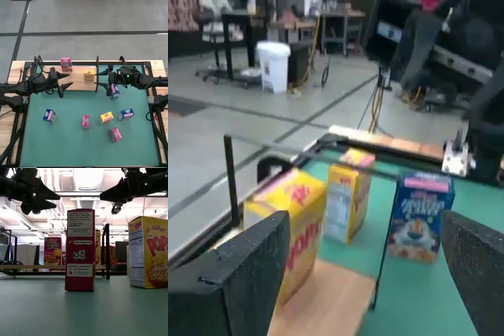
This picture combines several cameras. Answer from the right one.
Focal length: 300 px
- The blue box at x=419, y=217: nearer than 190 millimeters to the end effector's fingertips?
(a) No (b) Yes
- (a) No
